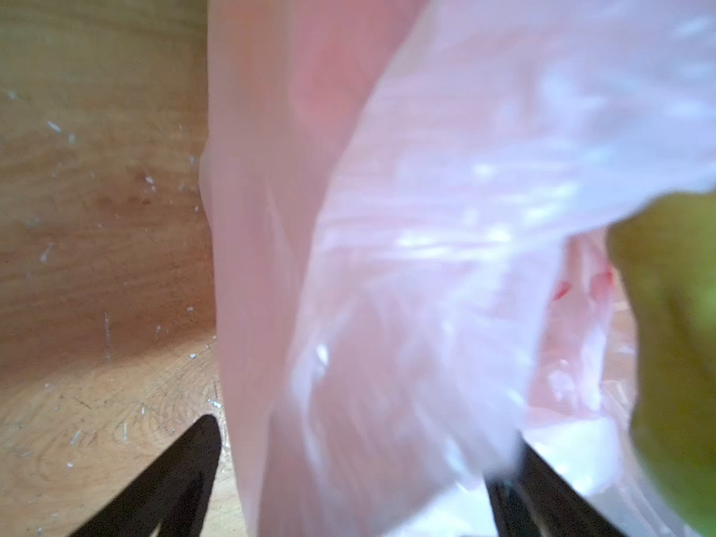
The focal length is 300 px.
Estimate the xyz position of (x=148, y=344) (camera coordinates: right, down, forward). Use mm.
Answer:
(-103, 35, 146)

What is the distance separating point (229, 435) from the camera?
16.0 cm

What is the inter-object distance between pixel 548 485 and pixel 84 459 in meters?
0.189

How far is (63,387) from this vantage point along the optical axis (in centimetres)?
13.5

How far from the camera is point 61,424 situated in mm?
136

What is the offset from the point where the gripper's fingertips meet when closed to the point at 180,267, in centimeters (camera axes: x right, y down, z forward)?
(-8.6, -4.9, 5.3)

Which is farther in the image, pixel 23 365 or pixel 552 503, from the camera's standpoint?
pixel 23 365

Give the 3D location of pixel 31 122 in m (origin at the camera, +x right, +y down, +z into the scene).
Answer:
(-0.145, -0.060, 0.126)

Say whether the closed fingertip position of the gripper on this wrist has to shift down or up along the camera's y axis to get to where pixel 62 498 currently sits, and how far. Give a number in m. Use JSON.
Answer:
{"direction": "down", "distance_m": 0.051}

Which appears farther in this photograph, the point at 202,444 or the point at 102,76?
the point at 102,76

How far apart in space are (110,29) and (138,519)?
0.183 metres

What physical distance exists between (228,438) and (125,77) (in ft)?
0.578

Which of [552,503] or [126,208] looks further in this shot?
[126,208]

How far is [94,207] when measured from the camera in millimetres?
135

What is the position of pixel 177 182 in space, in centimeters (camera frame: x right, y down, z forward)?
(-9.0, -4.1, 14.6)

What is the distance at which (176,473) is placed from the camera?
2.88 inches

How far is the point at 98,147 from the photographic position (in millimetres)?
134

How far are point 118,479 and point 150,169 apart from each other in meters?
0.141

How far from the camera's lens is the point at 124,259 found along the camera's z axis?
0.140 metres

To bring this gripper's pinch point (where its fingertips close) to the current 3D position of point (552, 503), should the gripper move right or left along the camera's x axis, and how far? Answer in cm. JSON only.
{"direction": "right", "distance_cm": 4.5}

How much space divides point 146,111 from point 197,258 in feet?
0.232

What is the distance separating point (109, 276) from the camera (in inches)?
5.47

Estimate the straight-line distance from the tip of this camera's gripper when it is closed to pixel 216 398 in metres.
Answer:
0.095

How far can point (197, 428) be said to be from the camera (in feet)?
0.277
